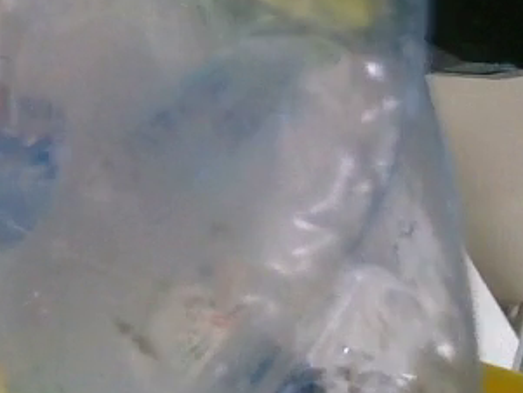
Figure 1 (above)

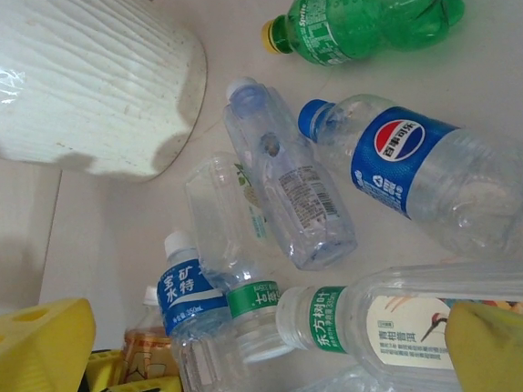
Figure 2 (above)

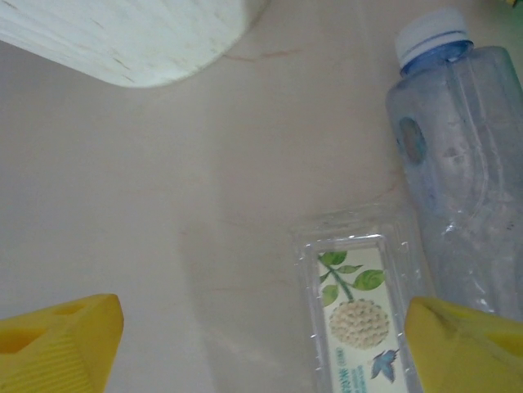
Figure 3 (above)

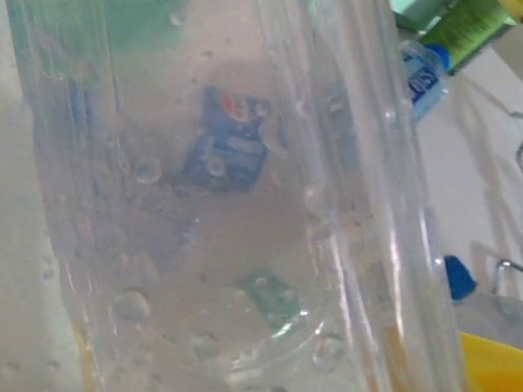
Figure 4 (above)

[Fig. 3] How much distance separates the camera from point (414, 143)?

6 inches

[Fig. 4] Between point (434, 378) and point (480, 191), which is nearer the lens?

point (434, 378)

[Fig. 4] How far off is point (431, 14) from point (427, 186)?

7 inches

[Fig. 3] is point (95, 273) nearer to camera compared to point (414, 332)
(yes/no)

no

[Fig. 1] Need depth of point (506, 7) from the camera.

4 inches

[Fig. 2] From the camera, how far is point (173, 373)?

12 inches

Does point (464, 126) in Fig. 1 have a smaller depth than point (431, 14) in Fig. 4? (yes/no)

no

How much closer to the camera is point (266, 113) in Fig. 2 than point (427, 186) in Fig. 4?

5 inches

